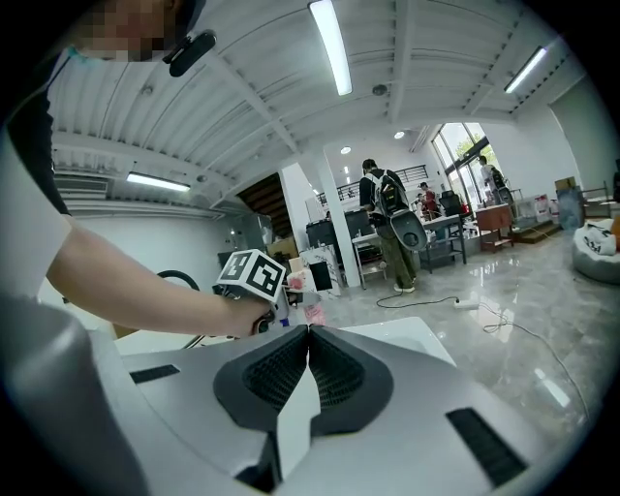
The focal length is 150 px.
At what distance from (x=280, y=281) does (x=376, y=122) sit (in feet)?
10.533

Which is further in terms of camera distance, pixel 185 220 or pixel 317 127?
pixel 185 220

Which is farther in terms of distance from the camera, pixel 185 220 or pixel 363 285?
pixel 185 220

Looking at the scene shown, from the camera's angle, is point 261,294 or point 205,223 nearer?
point 261,294

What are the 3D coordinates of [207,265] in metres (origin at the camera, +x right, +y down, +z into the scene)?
(-2.752, 0.392, 3.402)

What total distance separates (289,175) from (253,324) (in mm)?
3425

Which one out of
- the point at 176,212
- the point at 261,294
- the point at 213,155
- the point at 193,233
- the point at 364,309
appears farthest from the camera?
the point at 193,233

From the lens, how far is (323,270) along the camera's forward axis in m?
2.109

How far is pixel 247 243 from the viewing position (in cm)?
326.7

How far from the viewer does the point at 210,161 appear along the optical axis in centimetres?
209.4

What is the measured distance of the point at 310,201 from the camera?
385.3 cm

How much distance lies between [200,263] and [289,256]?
8.154ft

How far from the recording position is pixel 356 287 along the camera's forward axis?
7.664 ft

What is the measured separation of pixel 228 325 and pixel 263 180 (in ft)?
12.024

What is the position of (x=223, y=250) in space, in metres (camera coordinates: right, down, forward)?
(-2.618, -0.022, 3.962)

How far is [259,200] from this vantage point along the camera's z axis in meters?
3.674

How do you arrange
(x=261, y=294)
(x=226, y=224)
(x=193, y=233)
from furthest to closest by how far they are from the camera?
1. (x=226, y=224)
2. (x=193, y=233)
3. (x=261, y=294)

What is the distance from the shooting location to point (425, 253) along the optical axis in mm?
2077

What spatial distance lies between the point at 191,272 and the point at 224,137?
9.995 feet

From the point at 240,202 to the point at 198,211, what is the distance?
1.161m

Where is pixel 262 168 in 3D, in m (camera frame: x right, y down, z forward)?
(-0.995, -1.677, 2.633)

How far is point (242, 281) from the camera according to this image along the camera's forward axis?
18.6cm

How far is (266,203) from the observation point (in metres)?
3.779
